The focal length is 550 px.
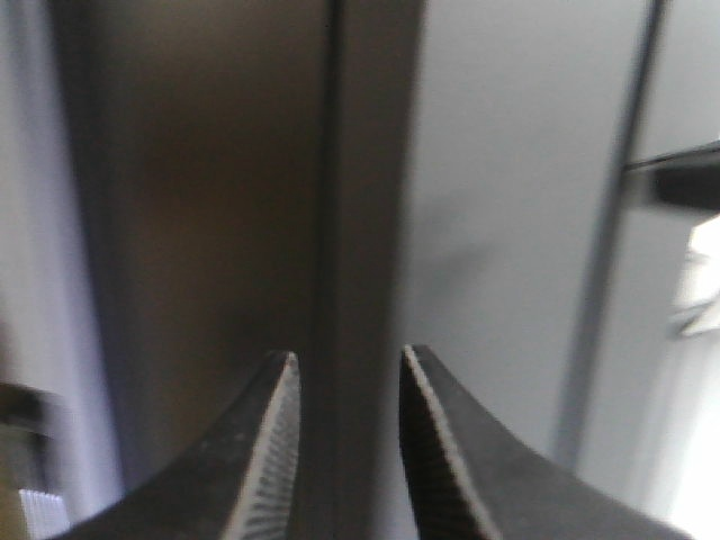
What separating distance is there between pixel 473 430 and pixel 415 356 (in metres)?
0.03

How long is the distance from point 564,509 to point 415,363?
5.0 cm

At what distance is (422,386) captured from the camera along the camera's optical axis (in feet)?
0.33

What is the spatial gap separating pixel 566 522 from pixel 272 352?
7.0cm

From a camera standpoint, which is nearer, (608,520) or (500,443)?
(608,520)

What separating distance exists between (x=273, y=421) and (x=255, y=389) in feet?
0.05

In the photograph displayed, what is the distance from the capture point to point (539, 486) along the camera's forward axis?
0.07 metres

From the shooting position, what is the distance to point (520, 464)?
7.5 cm

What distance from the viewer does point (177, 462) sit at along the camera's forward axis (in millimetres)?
74

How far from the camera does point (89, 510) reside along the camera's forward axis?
2.819 ft

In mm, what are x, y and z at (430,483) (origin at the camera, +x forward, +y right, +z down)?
(90, 14, 38)

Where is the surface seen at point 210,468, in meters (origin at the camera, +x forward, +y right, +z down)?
(0.074, -0.018, 0.030)

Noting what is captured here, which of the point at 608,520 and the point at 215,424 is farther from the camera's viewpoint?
the point at 215,424

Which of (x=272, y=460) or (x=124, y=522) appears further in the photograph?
(x=272, y=460)

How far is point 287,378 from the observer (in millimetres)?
100

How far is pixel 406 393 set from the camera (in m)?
0.11

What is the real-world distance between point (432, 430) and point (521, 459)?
0.02 m

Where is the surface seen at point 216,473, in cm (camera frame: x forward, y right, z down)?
(7.2, -1.7, 2.9)

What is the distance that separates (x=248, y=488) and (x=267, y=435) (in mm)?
15

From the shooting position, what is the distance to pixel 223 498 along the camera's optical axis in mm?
66

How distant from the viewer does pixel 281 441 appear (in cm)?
9.5
